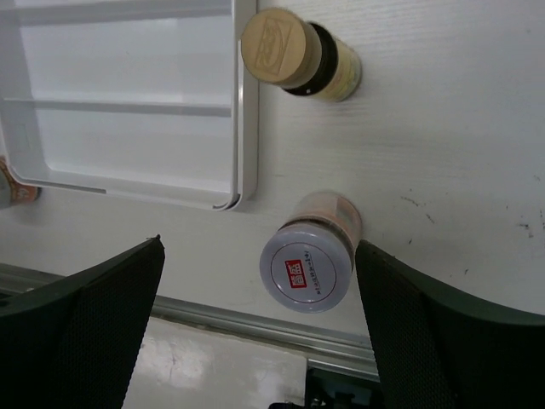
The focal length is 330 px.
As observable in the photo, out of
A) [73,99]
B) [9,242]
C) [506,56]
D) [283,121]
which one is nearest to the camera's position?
[506,56]

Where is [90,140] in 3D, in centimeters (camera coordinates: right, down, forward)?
(-19.5, -7.4, 35.4)

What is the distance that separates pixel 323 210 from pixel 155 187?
18.0 cm

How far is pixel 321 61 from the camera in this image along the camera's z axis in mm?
151

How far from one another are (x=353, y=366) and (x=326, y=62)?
304 millimetres

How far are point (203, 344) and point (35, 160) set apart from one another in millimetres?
286

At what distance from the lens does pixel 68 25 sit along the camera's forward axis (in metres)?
0.321

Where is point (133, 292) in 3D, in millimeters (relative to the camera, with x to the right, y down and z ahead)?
(-49, 29, 118)

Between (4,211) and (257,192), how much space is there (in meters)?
0.370

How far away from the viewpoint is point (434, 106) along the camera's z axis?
24.9 centimetres

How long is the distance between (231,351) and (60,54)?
1.194ft

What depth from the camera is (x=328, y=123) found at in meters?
0.278

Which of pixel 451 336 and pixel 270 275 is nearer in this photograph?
pixel 451 336

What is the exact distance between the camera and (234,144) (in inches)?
10.21

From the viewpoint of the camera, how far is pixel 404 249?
28.9 centimetres

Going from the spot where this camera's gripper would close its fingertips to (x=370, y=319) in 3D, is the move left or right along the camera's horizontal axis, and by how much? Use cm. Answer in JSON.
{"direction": "right", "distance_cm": 4.3}

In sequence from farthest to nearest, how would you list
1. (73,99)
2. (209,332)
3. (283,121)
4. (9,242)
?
(9,242) > (209,332) > (73,99) > (283,121)

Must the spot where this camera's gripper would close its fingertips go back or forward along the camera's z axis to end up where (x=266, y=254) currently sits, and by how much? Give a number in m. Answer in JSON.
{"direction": "forward", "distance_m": 0.074}

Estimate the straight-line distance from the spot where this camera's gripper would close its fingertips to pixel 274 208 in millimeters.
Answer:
168

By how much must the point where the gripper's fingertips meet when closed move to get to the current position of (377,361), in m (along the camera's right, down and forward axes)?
(0.044, 0.038, -0.031)

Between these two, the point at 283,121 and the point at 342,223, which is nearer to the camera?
the point at 342,223

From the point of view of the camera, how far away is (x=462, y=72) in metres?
0.237

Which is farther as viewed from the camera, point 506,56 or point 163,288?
point 163,288

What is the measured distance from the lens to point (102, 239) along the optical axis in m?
0.401

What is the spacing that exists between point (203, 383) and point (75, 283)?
1.232ft

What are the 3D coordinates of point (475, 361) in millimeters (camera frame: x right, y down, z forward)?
(38, 28, 62)

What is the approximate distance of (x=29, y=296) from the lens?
0.084 meters
